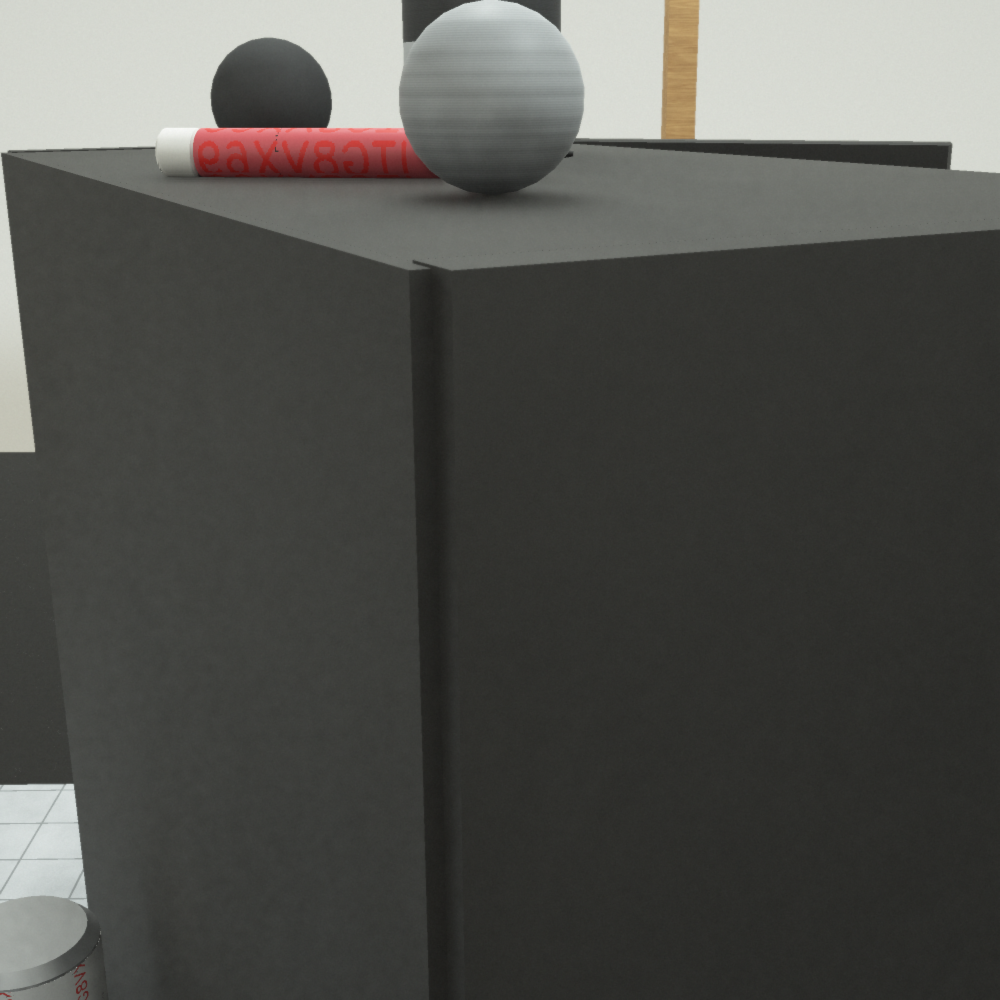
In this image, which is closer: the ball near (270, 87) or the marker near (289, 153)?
Looks like the marker.
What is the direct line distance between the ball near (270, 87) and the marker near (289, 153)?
They're about 6.8 centimeters apart.
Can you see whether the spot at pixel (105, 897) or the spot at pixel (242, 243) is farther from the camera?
The spot at pixel (105, 897) sits farther back.
